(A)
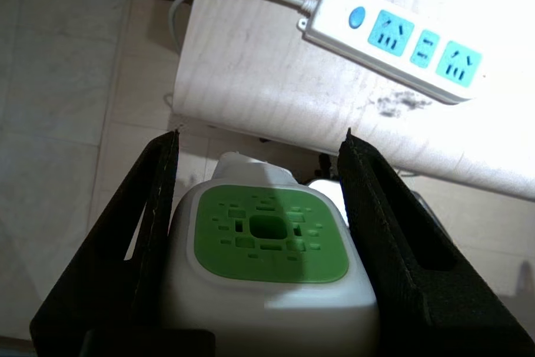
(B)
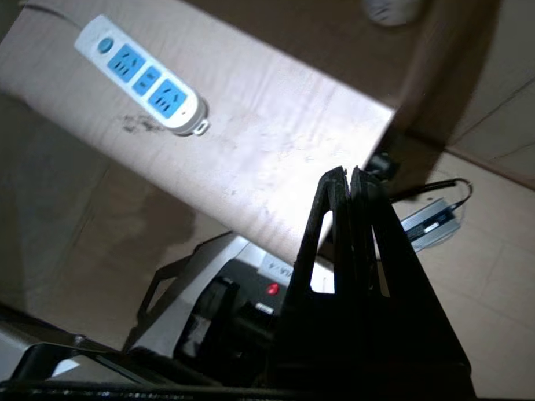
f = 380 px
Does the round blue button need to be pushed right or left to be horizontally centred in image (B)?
right
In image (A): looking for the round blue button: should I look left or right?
right
